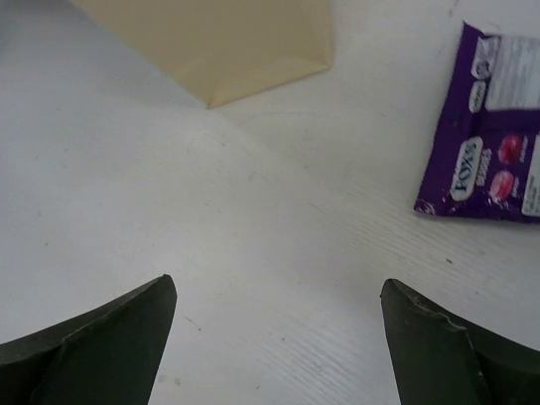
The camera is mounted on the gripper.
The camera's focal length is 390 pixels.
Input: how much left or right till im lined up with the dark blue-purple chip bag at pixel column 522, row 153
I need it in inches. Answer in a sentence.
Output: Measured sideways from the fingers, the position of the dark blue-purple chip bag at pixel column 522, row 153 is 5.7in to the right.
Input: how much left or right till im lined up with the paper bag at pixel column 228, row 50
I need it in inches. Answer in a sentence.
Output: Measured sideways from the fingers, the position of the paper bag at pixel column 228, row 50 is 1.6in to the left.
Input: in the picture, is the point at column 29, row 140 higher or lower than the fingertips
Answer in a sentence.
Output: The point at column 29, row 140 is higher in the picture.
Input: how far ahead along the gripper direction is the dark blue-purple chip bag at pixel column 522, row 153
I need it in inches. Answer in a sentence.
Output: The axial distance from the jaws to the dark blue-purple chip bag at pixel column 522, row 153 is 4.4in.
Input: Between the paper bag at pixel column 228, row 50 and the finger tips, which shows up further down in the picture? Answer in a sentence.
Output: In the picture, the finger tips appear further down.
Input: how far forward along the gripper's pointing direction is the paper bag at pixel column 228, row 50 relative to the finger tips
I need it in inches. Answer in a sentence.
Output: The axial distance from the jaws to the paper bag at pixel column 228, row 50 is 7.4in.
